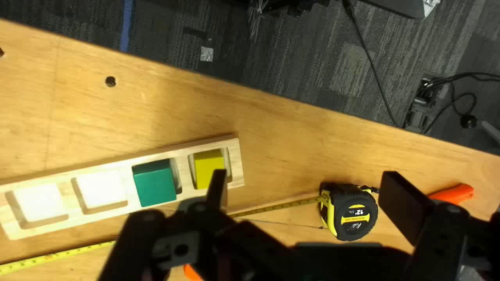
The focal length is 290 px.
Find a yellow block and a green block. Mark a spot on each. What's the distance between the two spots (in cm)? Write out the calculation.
Yellow block: pixel (205, 168), depth: about 26.9 cm
Green block: pixel (156, 185), depth: about 25.6 cm
Difference in the image plane: about 4.4 cm
Depth difference = 26.9 - 25.6 = 1.3 cm
Total distance = sqrt(difference in the image plane^2 + depth difference^2) = sqrt(4.4^2 + 1.3^2) = 4.6 cm
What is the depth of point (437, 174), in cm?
37.1
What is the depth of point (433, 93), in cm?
137.9
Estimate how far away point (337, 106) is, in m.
1.269
